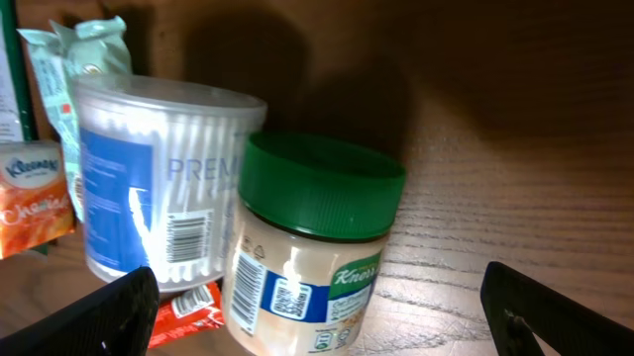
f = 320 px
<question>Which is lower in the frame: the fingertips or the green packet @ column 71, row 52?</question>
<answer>the fingertips</answer>
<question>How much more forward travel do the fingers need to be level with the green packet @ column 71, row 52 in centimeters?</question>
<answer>11.6</answer>
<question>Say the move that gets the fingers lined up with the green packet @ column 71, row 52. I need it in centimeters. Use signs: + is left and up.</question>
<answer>13.5, 6.0</answer>
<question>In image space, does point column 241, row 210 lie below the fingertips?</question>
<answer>no</answer>
